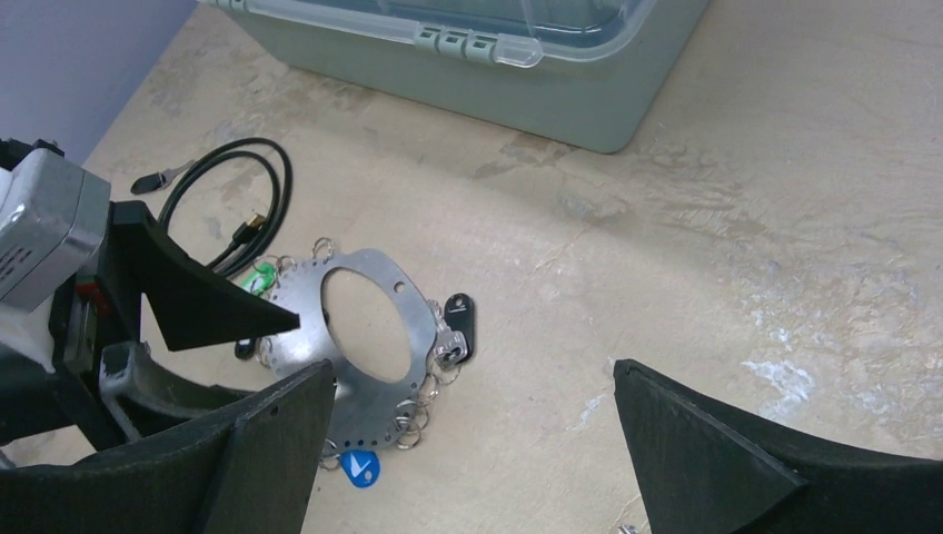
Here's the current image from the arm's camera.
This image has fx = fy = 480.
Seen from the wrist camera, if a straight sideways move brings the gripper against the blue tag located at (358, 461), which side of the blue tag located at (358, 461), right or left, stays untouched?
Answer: Left
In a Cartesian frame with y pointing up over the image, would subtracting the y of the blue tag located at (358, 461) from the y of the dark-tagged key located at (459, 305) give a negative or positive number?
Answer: Positive
